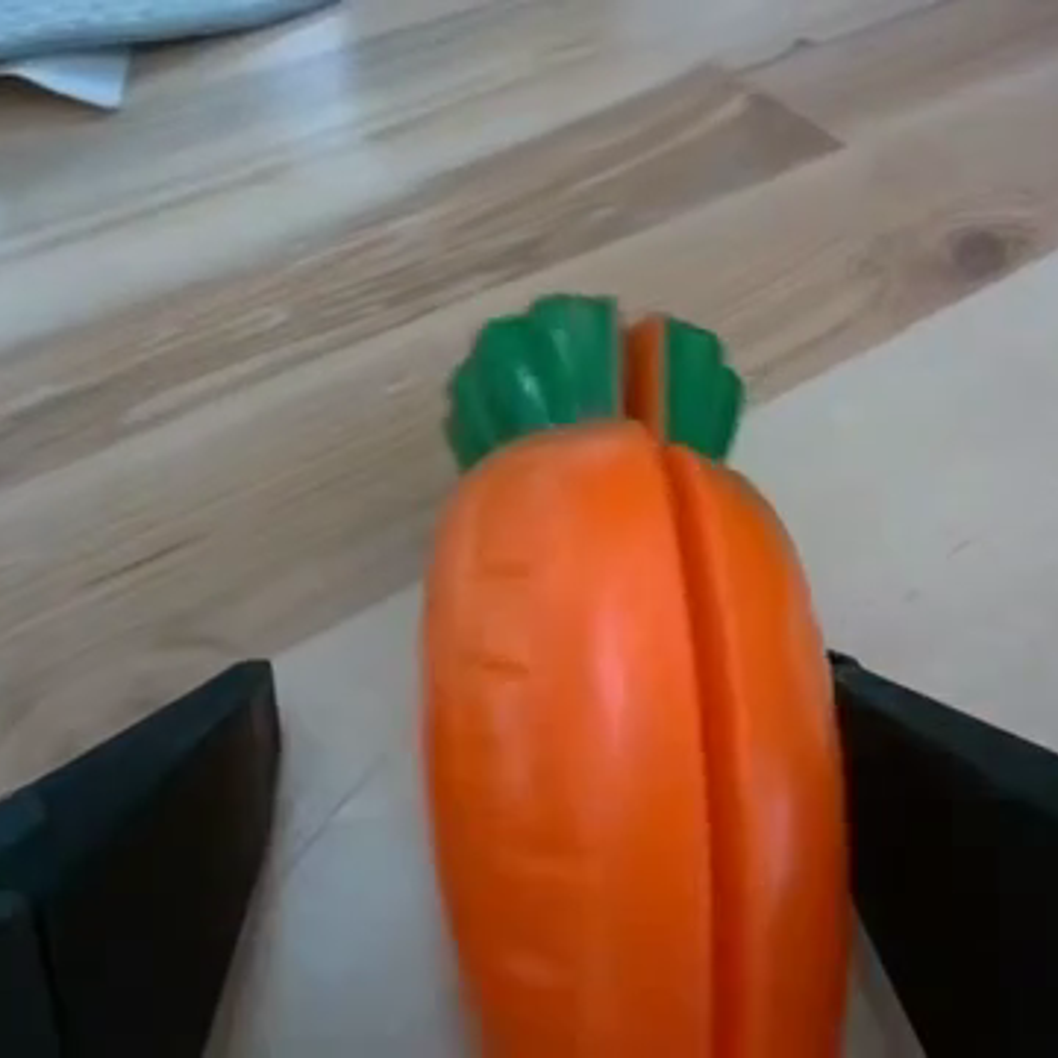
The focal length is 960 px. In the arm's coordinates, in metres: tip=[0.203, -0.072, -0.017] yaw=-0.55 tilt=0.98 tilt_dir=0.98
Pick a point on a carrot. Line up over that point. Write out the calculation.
Carrot: pixel (627, 709)
Going straight down, the gripper lands at: (532, 703)
Gap right in the image ≈ 0.003 m
Gap up in the image ≈ -0.015 m
Image right, in the arm's axes = (cos(yaw), sin(yaw)) = (cos(-0.55), sin(-0.55)) = (0.853, -0.523)
Image up, in the arm's axes = (-sin(yaw), cos(yaw)) = (0.523, 0.853)
Move = gap right · image right + gap up · image up = 0.003 · (0.853, -0.523) + (-0.015) · (0.523, 0.853) = (-0.005, -0.014) m
New position = tip + move = (0.203, -0.072) + (-0.005, -0.014) = (0.198, -0.086) m
Distance to move = √((-0.005)² + (-0.014)²) = 0.015 m
Already lined up (within 0.02 m)? 0.015 < 0.02, so yes
